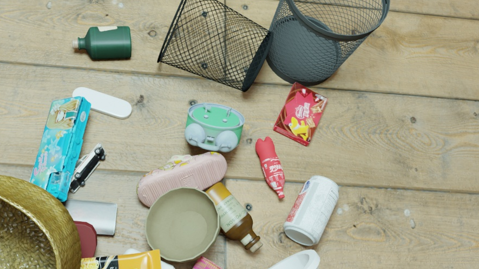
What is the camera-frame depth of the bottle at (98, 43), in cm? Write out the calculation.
Opposite edges: (72, 44), (131, 42)
Actual size across the view ~ 13.4 cm
Size in the image = sqrt((131 - 72)**2 + (44 - 42)**2) = 59 px
Focal length ~ 500 px
Depth = focal length * actual size / size in the image = 500 * 13.4 / 59 = 113.6 cm
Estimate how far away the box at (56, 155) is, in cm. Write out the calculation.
Opposite edges: (79, 96), (51, 194)
Actual size across the view ~ 21.1 cm
Size in the image = sqrt((79 - 51)**2 + (194 - 96)**2) = 102 px
Depth = focal length * actual size / size in the image = 500 * 21.1 / 102 = 103.4 cm
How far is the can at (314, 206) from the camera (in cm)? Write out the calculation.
Opposite edges: (327, 178), (296, 242)
Actual size across the view ~ 15.1 cm
Size in the image = sqrt((327 - 296)**2 + (242 - 178)**2) = 71 px
Depth = focal length * actual size / size in the image = 500 * 15.1 / 71 = 106.3 cm
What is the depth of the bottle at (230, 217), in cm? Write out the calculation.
Opposite edges: (210, 187), (255, 251)
Actual size across the view ~ 16.3 cm
Size in the image = sqrt((255 - 210)**2 + (251 - 187)**2) = 78 px
Depth = focal length * actual size / size in the image = 500 * 16.3 / 78 = 104.5 cm
